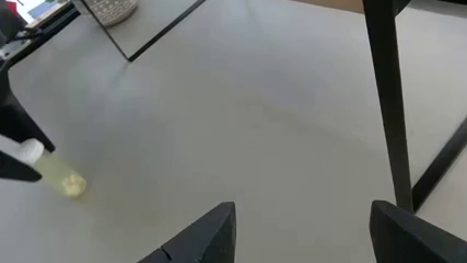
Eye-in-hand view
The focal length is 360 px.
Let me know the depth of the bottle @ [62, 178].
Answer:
approximately 12.7 in
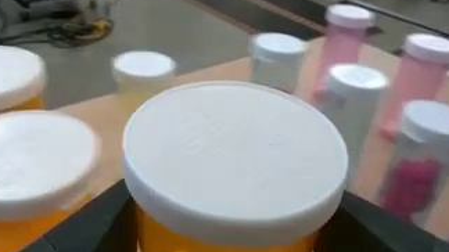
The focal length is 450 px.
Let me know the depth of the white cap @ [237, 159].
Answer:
approximately 3.2 in
